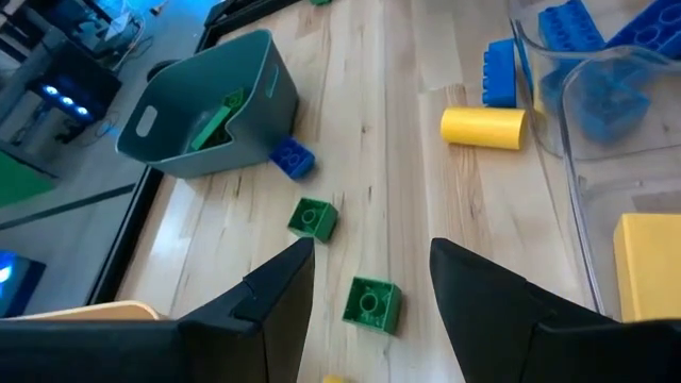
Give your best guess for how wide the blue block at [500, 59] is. 2.4 cm
